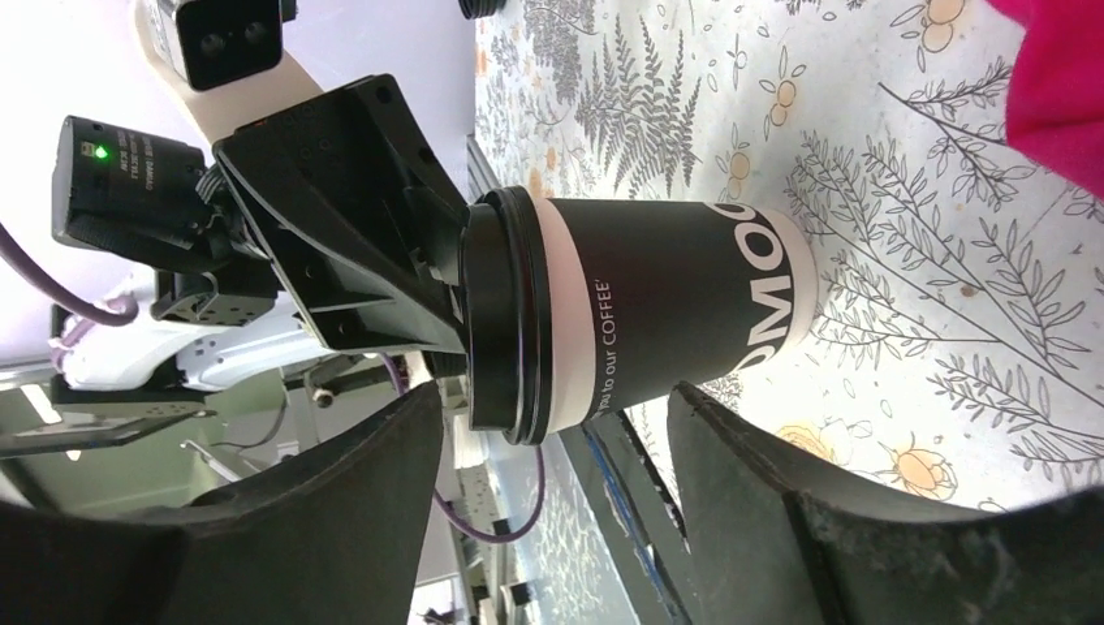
Operator: Confirm or deny: the cup near (634,296) is wider than 20 cm.
Robot: nope
Operator: What depth would a depth sensor at the camera report for the cup near (634,296) in centimeters? No need to be exact. Reply in plain English.
Robot: 18 cm from the camera.
